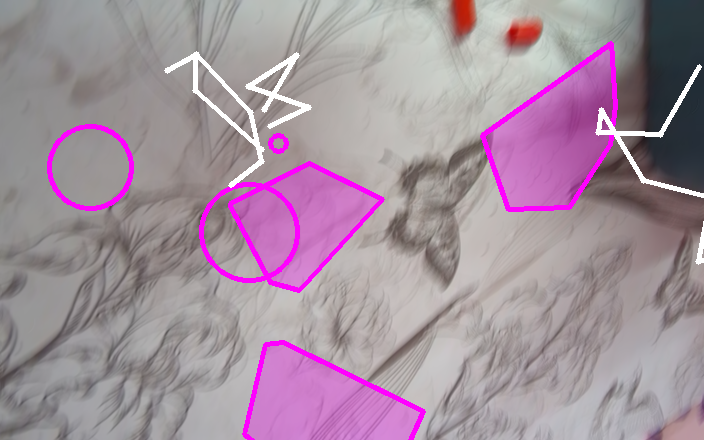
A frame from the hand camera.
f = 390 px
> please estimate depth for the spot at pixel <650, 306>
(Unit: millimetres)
304
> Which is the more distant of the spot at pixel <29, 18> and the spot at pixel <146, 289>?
spot at pixel <146, 289>
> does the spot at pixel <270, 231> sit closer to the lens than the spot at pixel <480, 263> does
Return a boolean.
true
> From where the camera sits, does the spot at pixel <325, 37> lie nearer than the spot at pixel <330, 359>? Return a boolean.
true
